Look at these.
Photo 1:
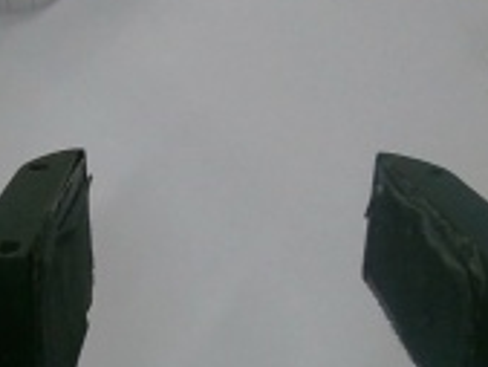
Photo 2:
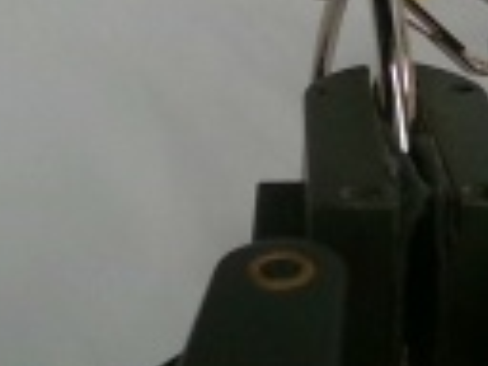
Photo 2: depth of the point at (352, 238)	8.0 cm
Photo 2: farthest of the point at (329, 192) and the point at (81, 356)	the point at (81, 356)
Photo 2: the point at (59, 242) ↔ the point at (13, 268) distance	1.4 cm
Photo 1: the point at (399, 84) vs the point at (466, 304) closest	the point at (466, 304)
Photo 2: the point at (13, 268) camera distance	24.1 cm
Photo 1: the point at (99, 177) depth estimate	21.5 cm
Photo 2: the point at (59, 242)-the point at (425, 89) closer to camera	the point at (425, 89)
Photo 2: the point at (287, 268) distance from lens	7.5 cm
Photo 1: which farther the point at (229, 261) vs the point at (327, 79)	the point at (327, 79)
